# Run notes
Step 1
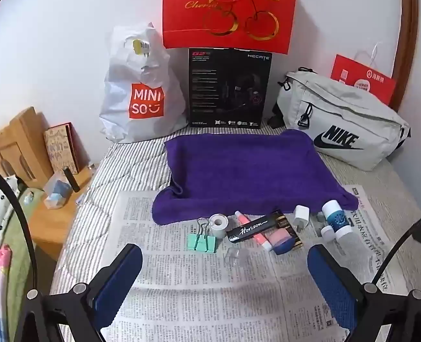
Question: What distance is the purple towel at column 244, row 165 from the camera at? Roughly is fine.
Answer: around 43 centimeters

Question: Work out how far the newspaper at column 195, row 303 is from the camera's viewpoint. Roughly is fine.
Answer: around 22 centimeters

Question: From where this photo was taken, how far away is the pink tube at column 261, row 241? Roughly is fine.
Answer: around 28 centimeters

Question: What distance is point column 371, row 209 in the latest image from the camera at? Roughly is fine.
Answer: around 33 centimeters

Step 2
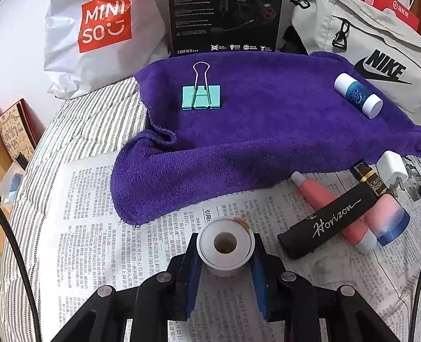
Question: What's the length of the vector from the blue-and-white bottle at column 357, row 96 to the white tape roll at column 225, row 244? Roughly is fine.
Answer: around 26 centimeters

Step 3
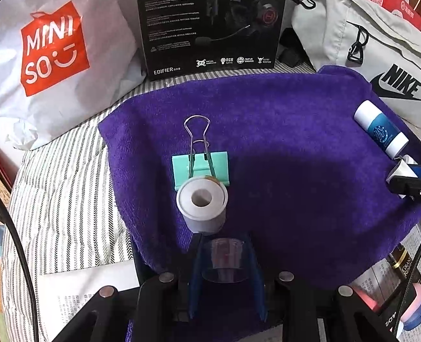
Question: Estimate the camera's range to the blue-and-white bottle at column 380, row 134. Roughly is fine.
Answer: around 17 centimeters

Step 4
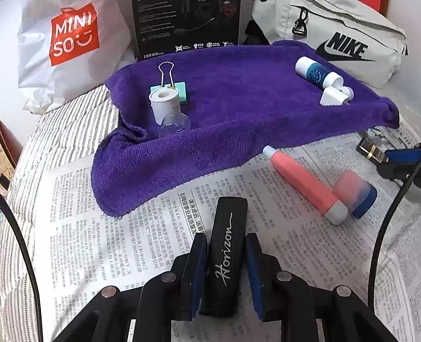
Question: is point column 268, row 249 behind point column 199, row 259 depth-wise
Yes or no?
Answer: yes

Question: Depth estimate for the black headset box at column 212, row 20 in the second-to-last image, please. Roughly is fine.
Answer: around 22 centimeters

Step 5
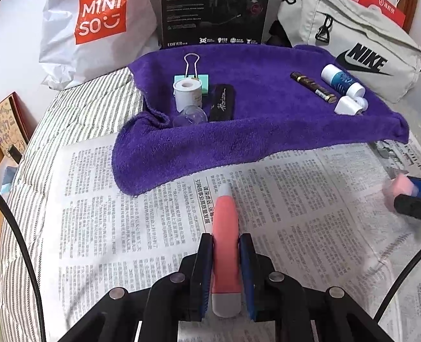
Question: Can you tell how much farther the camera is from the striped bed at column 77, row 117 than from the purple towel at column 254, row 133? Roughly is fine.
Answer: around 8 centimeters

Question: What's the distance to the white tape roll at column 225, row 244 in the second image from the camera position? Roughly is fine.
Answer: around 10 centimeters

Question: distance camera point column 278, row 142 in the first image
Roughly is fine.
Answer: around 48 centimeters

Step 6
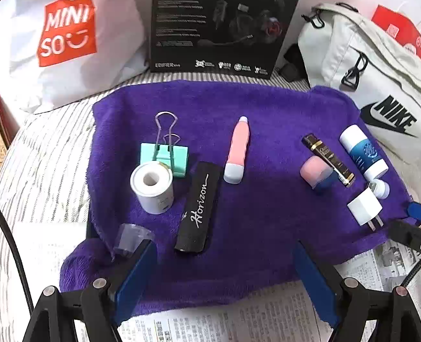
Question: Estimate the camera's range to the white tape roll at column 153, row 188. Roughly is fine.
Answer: around 13 centimeters

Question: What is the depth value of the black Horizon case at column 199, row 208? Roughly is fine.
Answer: around 14 centimeters

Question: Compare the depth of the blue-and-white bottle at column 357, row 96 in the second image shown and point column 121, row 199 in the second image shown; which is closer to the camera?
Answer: point column 121, row 199 in the second image shown

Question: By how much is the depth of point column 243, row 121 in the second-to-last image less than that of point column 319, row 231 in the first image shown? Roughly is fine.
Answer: 16 centimeters

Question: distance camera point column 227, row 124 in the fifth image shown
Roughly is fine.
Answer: around 15 centimeters

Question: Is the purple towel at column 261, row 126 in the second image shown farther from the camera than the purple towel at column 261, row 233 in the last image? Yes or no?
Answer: yes

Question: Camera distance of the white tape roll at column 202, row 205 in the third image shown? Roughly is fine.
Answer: around 12 centimeters

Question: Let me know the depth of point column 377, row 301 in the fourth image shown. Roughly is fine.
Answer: around 8 centimeters

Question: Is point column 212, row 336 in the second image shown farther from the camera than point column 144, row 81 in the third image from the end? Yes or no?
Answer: no

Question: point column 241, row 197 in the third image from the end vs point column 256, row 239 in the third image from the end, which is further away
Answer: point column 241, row 197 in the third image from the end

